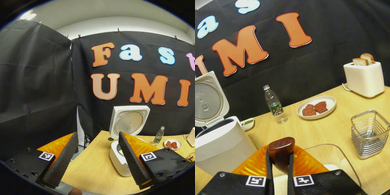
Input: Estimate the camera's range to the small plastic bottle at (273, 103).
Output: roughly 0.560 m
Input: Find the distance between the white plate at (317, 107) and the camera.
Output: roughly 0.570 m
Input: The spot at pixel (224, 48) nearer to the lens than the wooden spoon at (281, 152)?
Output: no
Input: From this vantage point, how far off is the white toaster at (364, 78)?
Output: roughly 0.415 m
